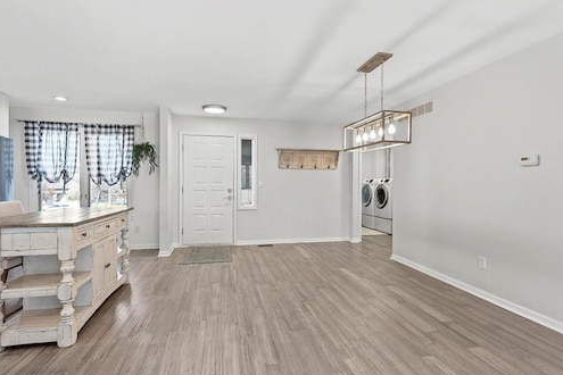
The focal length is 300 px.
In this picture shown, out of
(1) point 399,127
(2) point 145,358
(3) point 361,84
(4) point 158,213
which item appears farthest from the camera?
(4) point 158,213

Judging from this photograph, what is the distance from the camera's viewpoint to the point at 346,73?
321 cm

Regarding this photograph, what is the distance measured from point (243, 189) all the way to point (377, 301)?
11.2 feet

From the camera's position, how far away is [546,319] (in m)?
2.50

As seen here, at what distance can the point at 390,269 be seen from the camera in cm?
411

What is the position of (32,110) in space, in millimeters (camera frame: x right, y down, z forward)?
(-4161, -1292, 4960)

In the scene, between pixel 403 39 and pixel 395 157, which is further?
pixel 395 157

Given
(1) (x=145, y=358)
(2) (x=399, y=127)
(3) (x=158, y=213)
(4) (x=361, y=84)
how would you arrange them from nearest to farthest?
(1) (x=145, y=358) → (4) (x=361, y=84) → (2) (x=399, y=127) → (3) (x=158, y=213)

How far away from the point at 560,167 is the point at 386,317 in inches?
75.1

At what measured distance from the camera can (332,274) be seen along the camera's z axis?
3887 mm

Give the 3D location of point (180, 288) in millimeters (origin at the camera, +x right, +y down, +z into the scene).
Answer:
(-1144, 1135, 3414)

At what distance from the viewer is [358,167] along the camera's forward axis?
19.8 ft

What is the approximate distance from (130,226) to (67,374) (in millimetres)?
3709

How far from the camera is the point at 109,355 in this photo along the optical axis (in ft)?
6.91

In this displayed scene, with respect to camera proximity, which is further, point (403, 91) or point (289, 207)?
point (289, 207)

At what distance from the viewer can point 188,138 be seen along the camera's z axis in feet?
17.9

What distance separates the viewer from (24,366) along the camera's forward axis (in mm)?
1992

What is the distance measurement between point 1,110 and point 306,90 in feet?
14.1

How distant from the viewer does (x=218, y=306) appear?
292 cm

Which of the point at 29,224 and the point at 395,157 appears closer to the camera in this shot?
the point at 29,224

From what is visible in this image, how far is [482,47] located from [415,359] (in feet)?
8.63

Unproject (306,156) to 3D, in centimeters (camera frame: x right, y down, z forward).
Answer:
(50, -63, 588)

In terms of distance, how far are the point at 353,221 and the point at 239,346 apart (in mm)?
4204
